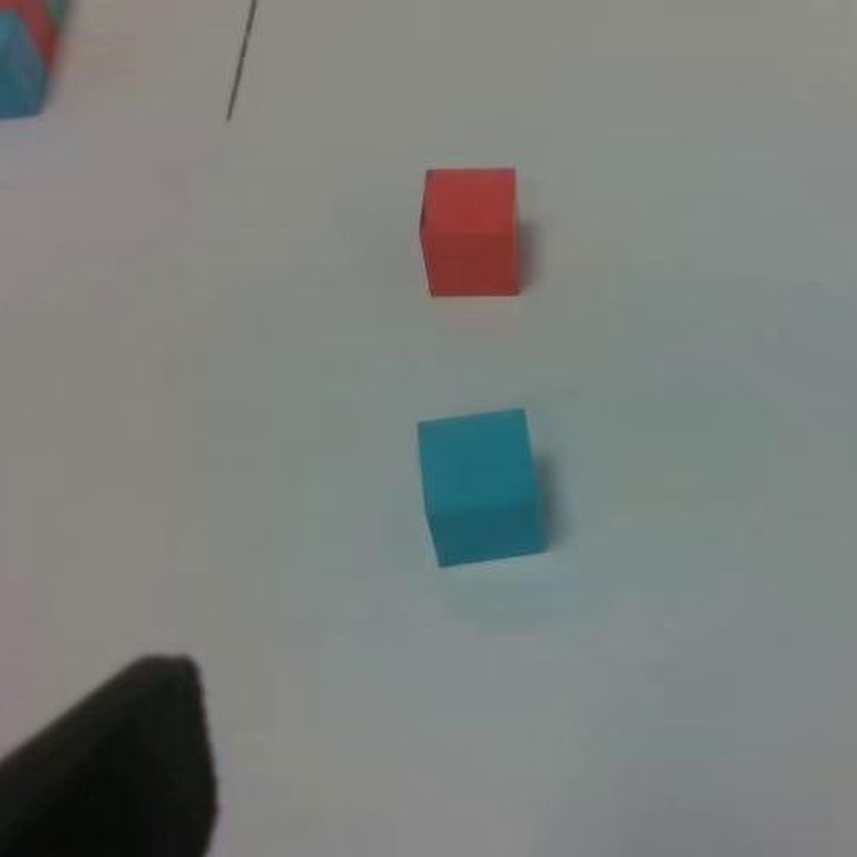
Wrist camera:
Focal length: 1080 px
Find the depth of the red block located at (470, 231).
about 17.9 inches

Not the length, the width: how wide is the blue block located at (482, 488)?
about 1.6 inches

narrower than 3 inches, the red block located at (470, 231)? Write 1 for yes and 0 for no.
1

